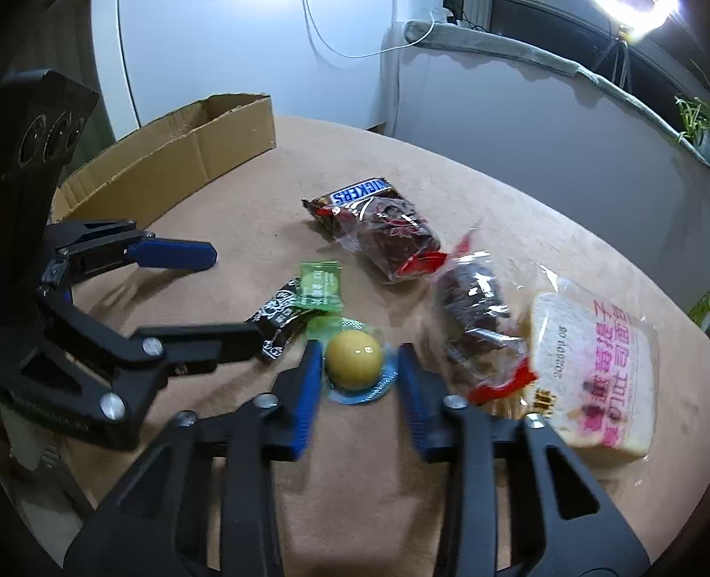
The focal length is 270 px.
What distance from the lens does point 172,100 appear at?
260mm

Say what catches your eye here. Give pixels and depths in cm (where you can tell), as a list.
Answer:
- open cardboard box (178,151): 18.4 cm
- clear wrapper (354,366)
- bagged bread slice (595,369)
- green candy (321,284): 15.1 cm
- black sachet (280,320): 13.0 cm

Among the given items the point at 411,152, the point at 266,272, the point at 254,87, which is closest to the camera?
the point at 266,272

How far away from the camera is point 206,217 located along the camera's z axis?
0.655 ft

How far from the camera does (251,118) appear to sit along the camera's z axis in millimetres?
233

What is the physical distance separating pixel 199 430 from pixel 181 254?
0.122 meters

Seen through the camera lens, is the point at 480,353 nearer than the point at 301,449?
No

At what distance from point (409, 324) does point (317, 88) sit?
21.28 inches

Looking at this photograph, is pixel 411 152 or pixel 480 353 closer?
pixel 480 353

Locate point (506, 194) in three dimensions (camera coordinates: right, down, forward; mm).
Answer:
(148, -85, 228)

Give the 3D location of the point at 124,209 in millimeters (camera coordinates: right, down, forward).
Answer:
(-195, -61, 165)

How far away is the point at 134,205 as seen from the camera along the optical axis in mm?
172

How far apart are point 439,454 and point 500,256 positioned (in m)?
0.151

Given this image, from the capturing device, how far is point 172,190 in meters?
0.202

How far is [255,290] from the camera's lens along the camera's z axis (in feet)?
0.502

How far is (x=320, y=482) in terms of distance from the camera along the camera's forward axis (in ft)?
0.295

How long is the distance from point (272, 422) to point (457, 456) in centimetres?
5.3

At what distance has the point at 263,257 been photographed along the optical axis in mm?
171
